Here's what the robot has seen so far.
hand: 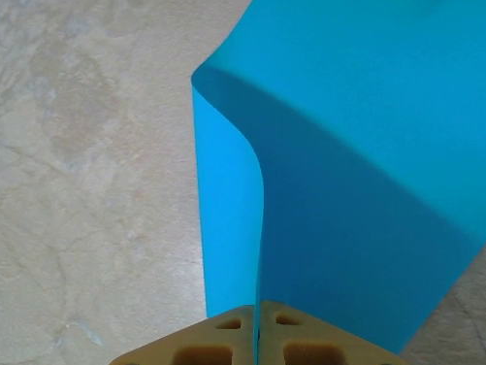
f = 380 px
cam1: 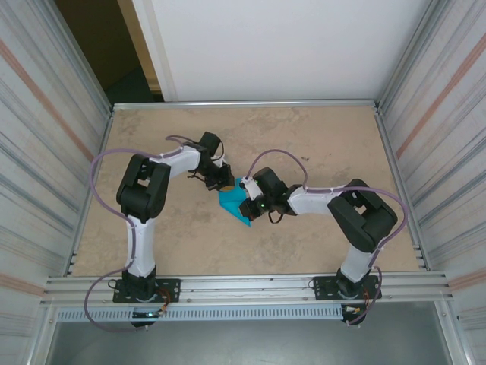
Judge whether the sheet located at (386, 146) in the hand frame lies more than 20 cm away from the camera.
no
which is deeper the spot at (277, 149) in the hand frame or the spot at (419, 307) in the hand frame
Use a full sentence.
Comparing the spot at (277, 149) in the hand frame with the spot at (419, 307) in the hand frame, the object at greater depth is the spot at (277, 149) in the hand frame.
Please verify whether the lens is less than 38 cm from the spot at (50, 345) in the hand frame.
yes
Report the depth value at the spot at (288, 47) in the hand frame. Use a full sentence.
The photo places the spot at (288, 47) in the hand frame at a depth of 11.4 cm.
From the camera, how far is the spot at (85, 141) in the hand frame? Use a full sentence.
Measured from the camera, the spot at (85, 141) in the hand frame is 16.2 cm away.
